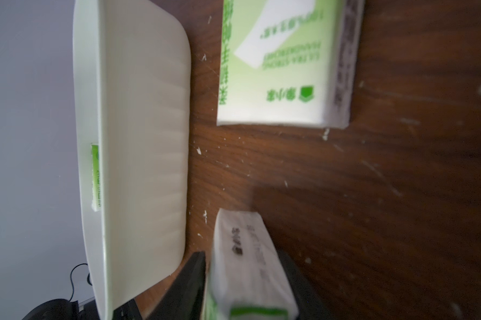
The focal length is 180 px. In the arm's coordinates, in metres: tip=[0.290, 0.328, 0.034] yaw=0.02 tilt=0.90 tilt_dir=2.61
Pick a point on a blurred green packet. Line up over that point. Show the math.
Blurred green packet: pixel (244, 262)
Spot straight below the gripper: (259, 252)
Offset right in the image ≈ 0.018 m, after correcting for the viewing angle (in raw pixels, the point is left of the landing spot)
Offset up in the image ≈ 0.015 m, after correcting for the viewing angle (in raw pixels, the point is below the landing spot)
Image right, in the arm's axes = (cos(yaw), sin(yaw)) = (cos(0.02), sin(0.02)) = (1.000, 0.020)
Image up, in the arm's axes = (-sin(yaw), cos(yaw)) = (-0.020, 1.000)
Move = offset right · image right + offset up · image up = 0.018 · (1.000, 0.020) + 0.015 · (-0.020, 1.000) = (0.018, 0.015) m
Target = tip + move = (0.290, 0.328) + (0.018, 0.015) = (0.308, 0.343) m
Distance to move = √(0.018² + 0.015²) = 0.023 m
Lined up already (within 0.02 m)? 0.023 ≥ 0.02, so no
